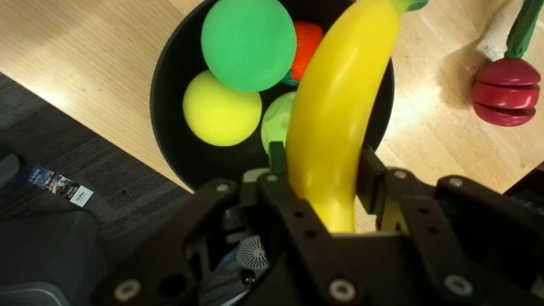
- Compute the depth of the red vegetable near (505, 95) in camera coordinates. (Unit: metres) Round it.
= 0.27
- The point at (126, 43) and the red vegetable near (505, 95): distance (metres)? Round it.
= 0.32
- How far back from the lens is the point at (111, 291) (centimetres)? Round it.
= 7
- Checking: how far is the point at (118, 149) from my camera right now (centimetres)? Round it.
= 118
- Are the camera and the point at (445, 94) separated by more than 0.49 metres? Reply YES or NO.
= NO
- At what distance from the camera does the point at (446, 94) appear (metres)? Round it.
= 0.31
